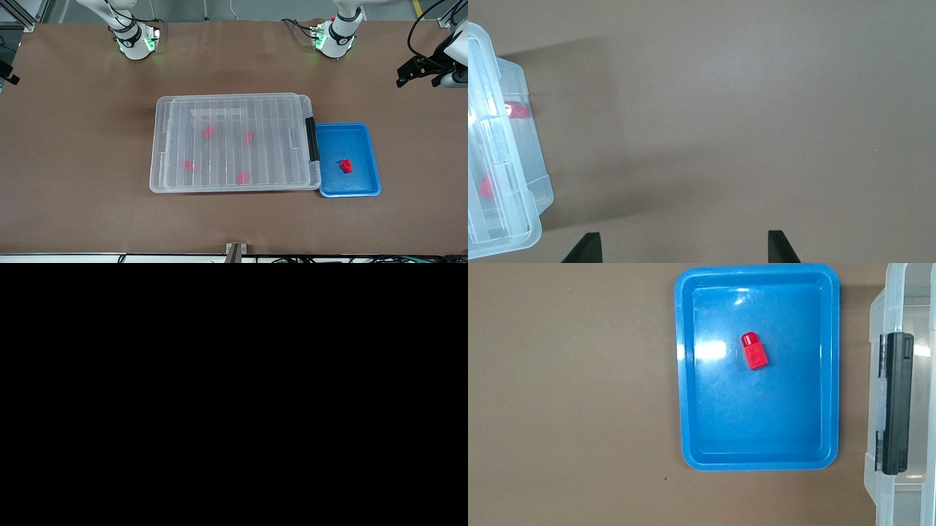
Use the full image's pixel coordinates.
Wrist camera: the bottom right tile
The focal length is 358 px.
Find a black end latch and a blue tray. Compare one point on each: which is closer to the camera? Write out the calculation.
Black end latch: pixel (896, 405), depth: about 43.8 cm
Blue tray: pixel (692, 395), depth: about 61.5 cm
Comparison: 43.8 < 61.5
Closer to the camera: black end latch
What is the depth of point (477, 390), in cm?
63.0
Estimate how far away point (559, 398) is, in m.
0.63
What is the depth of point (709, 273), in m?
0.56
